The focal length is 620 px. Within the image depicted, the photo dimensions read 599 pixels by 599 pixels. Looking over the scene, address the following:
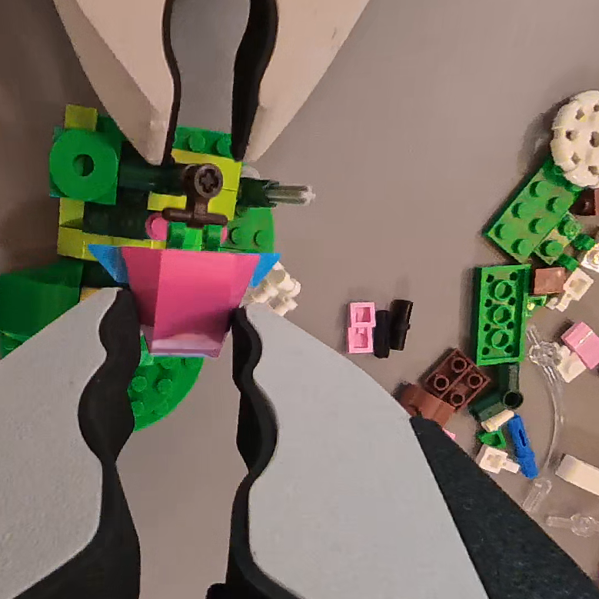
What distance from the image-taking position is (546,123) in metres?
0.21

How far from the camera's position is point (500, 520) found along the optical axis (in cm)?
8.1

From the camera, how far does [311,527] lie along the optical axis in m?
0.07

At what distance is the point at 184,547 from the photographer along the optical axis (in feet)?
0.67

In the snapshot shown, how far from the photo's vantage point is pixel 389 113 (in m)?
0.20

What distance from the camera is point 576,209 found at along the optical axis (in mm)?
221

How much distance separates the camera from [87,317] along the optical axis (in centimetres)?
11.0

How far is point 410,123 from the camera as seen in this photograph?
0.20 meters

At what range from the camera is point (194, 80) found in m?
0.18
